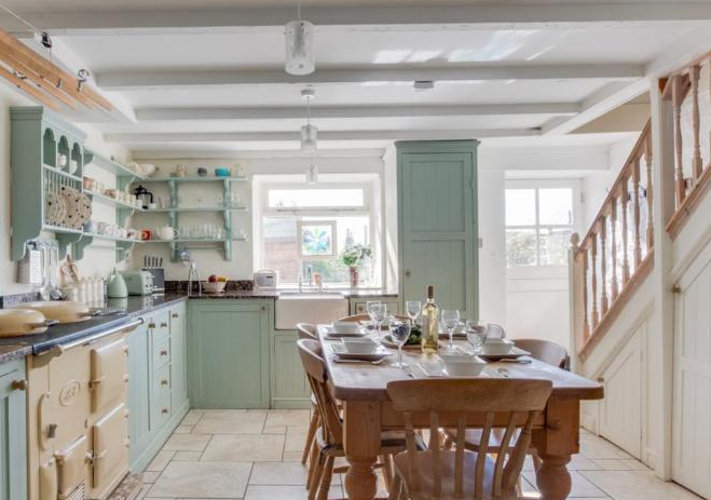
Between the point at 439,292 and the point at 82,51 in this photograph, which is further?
the point at 439,292

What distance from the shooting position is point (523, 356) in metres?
2.45

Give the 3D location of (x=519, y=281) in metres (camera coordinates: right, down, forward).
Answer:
(1.72, 0.34, 5.71)

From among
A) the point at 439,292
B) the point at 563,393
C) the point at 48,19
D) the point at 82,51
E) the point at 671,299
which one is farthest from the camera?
the point at 439,292

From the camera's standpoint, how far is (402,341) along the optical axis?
8.74 feet

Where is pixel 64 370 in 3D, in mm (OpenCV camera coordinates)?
(-1173, 486, 1987)

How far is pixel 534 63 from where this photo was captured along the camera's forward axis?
320 cm

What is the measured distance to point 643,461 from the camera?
3.36 m

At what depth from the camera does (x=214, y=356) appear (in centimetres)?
432

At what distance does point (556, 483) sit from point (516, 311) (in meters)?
3.85

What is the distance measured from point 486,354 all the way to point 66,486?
1855 millimetres

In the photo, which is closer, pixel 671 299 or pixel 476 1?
pixel 476 1

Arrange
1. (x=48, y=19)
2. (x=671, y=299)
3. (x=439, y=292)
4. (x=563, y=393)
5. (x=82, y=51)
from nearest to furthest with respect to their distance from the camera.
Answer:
(x=563, y=393)
(x=48, y=19)
(x=82, y=51)
(x=671, y=299)
(x=439, y=292)

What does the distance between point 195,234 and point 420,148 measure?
2.27m

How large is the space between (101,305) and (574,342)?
3.48m

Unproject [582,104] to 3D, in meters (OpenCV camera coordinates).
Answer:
(1.65, -1.07, 4.02)

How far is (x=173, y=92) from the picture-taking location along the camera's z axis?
339 centimetres

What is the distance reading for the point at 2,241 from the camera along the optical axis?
2.72 metres

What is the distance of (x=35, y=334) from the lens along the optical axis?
1.97 metres

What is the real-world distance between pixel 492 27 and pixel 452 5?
0.69ft

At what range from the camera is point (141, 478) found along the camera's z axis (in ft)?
9.36

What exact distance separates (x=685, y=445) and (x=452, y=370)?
72.8 inches

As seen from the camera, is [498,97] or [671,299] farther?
[498,97]
